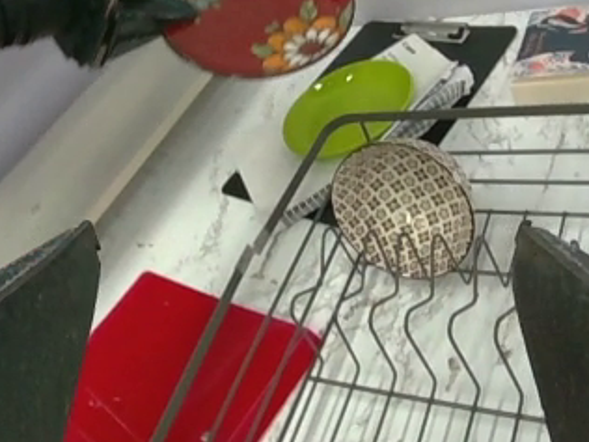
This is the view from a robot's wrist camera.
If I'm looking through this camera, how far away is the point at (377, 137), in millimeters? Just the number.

713

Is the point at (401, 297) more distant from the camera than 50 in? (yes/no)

No.

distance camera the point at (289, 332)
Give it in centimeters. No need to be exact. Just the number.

62

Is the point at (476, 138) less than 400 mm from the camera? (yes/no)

No.

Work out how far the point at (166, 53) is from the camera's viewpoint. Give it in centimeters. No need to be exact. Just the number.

95

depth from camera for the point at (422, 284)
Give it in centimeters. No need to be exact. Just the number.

60

